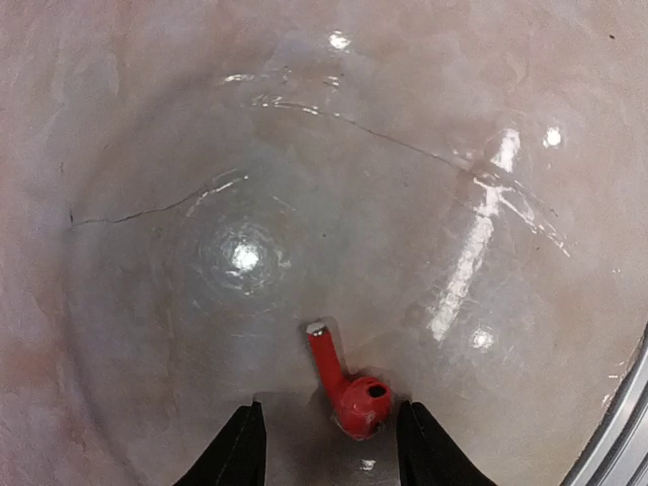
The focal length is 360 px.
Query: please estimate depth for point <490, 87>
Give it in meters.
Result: 0.090m
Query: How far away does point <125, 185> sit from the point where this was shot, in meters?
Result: 0.098m
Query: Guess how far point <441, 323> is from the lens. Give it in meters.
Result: 0.094m
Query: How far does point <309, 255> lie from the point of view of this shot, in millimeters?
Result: 95mm
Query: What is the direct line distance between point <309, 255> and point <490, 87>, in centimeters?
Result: 7.2cm
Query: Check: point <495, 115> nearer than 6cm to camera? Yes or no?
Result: no
